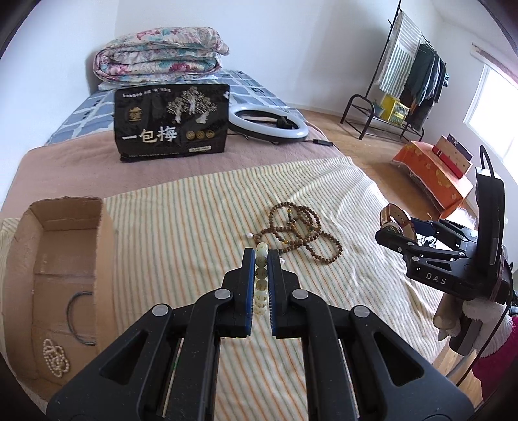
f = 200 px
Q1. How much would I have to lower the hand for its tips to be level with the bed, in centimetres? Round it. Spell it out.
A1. Twelve centimetres

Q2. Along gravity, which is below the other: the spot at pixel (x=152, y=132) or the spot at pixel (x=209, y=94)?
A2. The spot at pixel (x=152, y=132)

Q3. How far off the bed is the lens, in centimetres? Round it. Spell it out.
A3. Twenty-four centimetres

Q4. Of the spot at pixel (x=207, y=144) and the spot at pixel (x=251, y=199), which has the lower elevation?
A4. The spot at pixel (x=251, y=199)

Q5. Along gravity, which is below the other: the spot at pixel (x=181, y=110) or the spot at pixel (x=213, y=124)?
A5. The spot at pixel (x=213, y=124)

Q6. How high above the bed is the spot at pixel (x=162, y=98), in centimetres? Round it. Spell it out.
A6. Twelve centimetres

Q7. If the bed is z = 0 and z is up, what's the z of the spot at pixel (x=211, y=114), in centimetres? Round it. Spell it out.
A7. Eight centimetres

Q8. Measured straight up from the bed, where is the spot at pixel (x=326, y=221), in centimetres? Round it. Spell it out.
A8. Zero centimetres

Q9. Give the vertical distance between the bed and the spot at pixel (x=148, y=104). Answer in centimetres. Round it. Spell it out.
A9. Eleven centimetres

